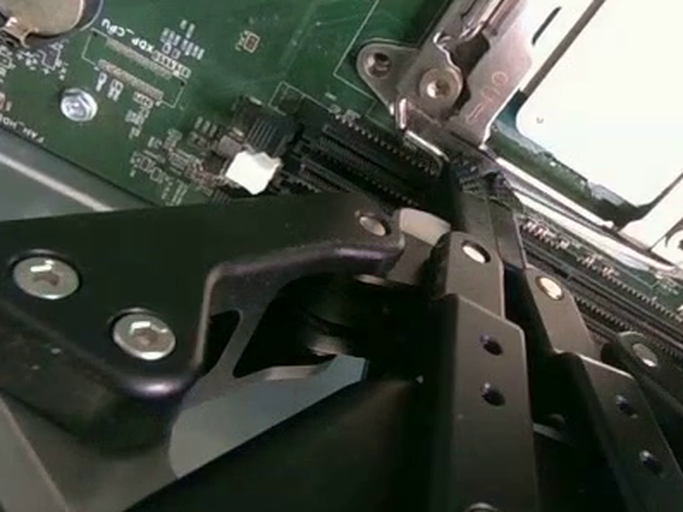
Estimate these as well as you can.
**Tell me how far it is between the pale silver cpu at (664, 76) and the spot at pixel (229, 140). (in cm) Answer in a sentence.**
The distance from the pale silver cpu at (664, 76) to the spot at pixel (229, 140) is 9.4 cm.

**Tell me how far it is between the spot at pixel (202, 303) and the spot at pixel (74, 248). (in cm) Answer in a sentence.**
The distance from the spot at pixel (202, 303) to the spot at pixel (74, 248) is 1.5 cm.

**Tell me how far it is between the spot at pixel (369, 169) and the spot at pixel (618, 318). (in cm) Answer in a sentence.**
The distance from the spot at pixel (369, 169) to the spot at pixel (618, 318) is 7.6 cm.

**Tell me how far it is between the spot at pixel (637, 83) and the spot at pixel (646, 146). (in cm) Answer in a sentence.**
The distance from the spot at pixel (637, 83) to the spot at pixel (646, 146) is 1.5 cm.

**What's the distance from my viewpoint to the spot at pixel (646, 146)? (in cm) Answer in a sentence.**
Relative to the camera, the spot at pixel (646, 146) sits at a depth of 13.7 cm.

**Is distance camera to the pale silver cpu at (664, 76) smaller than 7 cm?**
No.

